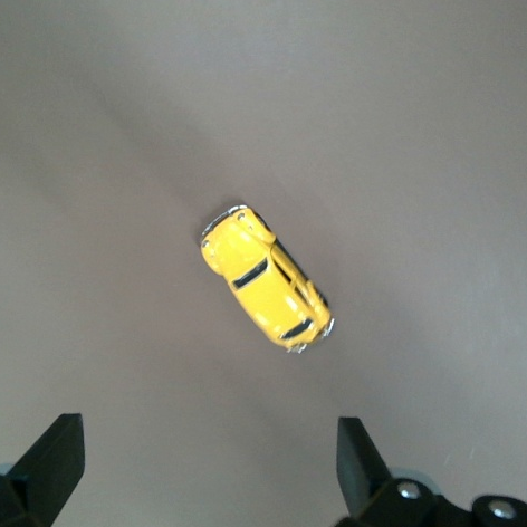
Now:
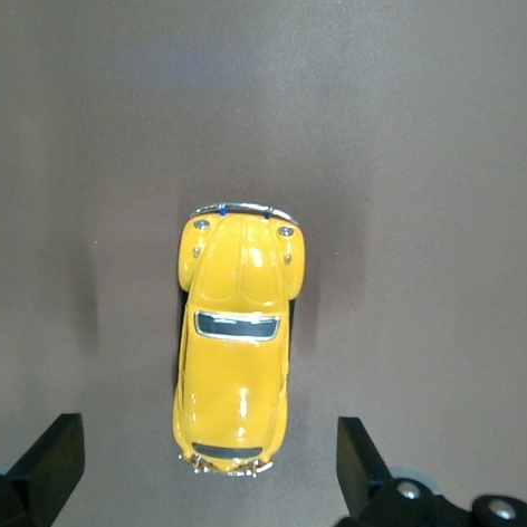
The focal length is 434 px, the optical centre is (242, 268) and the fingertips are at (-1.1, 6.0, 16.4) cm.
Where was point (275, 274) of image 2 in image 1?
[250, 239]
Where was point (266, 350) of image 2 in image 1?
[269, 274]
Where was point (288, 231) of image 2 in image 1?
[242, 215]
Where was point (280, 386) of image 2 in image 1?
[292, 285]
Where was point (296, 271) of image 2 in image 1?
[259, 230]
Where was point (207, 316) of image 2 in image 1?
[236, 280]
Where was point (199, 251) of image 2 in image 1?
[214, 255]
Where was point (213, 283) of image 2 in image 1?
[229, 263]
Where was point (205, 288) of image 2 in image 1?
[228, 268]
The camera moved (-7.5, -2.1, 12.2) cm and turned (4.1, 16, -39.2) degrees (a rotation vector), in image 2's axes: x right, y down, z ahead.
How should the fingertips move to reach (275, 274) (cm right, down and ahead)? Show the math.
Same point in image 1: (250, 239)
Lens distortion: small
Without the rotation = (250, 239) rotated by (-4.1, -16, 39.2) degrees = (143, 239)
Shift in x = 143 - 275 = -132 px
Pixels from centre = 143 - 242 = -99 px
Depth = (focal length * move right - pixels from centre * move ahead) / shift = (434 * (-7.5) - (-99) * 12.2) / (-132) = (-3255 - (-1207.8)) / (-132) = -2047.2 / (-132) = 15.5 cm
Right of the camera = (x - centre x) * depth / focal length = (275 - 242) * 15.5 / 434 = 1.2 cm
Down from the camera = (y - centre y) * depth / focal length = (274 - 268) * 15.5 / 434 = 0.2 cm
From the fingertips = (right, down, depth) - fingertips = (1.2, 0.2, 15.5) - (-1.1, 6.0, 16.4) = (2.3, -5.8, -0.9) cm
Would the fingertips close on that exact spot? no
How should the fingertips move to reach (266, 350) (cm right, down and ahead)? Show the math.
Same point in image 1: (269, 274)
Lens distortion: small
Without the rotation = (269, 274) rotated by (-4.1, -16, 39.2) degrees = (135, 279)
Shift in x = 135 - 266 = -131 px
Pixels from centre = 135 - 242 = -107 px
Depth = (focal length * move right - pixels from centre * move ahead) / shift = (434 * (-7.5) - (-107) * 12.2) / (-131) = (-3255 - (-1305.4)) / (-131) = -1949.6 / (-131) = 14.9 cm
Right of the camera = (x - centre x) * depth / focal length = (266 - 242) * 14.9 / 434 = 0.8 cm
Down from the camera = (y - centre y) * depth / focal length = (350 - 268) * 14.9 / 434 = 2.8 cm
From the fingertips = (right, down, depth) - fingertips = (0.8, 2.8, 14.9) - (-1.1, 6.0, 16.4) = (1.9, -3.2, -1.5) cm
Would the fingertips close on that exact spot? no
